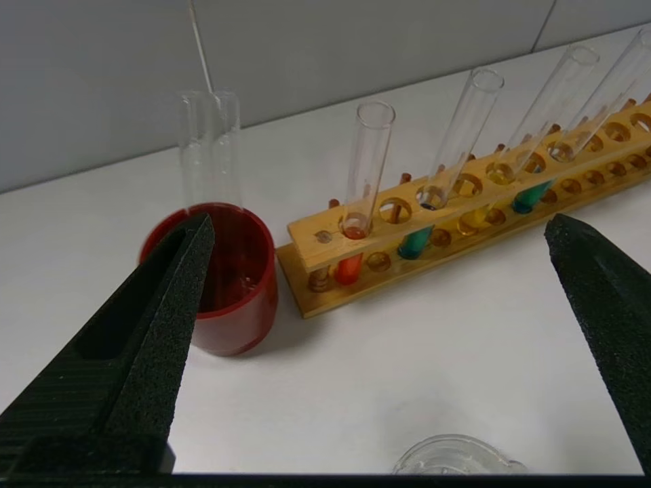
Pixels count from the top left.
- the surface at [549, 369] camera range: 13 inches
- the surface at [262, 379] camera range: 13 inches
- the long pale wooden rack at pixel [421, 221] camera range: 11 inches
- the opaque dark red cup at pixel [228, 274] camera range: 13 inches
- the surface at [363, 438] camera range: 12 inches
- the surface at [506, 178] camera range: 13 inches
